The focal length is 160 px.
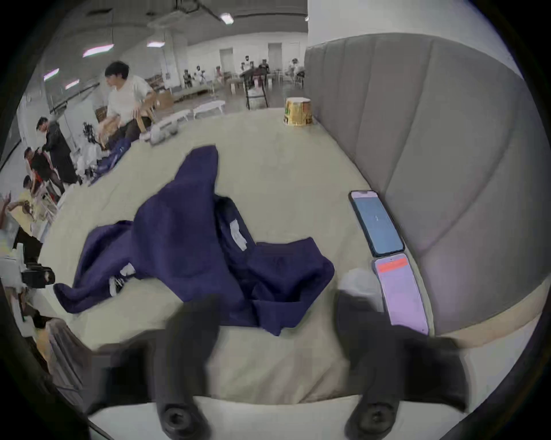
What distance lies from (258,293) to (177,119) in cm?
152.0

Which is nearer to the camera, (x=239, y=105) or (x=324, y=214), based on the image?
(x=324, y=214)

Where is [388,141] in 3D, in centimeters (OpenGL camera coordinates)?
(22.7, 15.9, -25.1)

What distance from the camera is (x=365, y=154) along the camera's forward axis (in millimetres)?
350

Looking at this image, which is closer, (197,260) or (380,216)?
(197,260)

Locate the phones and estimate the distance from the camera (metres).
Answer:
(379, 222), 0.280 metres

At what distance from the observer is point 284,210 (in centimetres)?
31.9

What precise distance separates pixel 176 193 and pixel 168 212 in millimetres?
48

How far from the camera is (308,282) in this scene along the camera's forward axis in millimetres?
193

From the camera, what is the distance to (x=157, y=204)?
10.06 inches

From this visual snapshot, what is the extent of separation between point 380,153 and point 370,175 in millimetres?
70

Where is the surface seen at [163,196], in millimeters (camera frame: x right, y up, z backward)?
(-219, 47, -269)

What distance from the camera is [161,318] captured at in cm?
19.3

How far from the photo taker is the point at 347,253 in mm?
257

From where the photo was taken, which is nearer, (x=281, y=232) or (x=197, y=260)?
(x=197, y=260)

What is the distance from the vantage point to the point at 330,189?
13.97 inches

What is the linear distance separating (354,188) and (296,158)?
0.591 ft

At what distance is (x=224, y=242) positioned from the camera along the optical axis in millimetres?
271
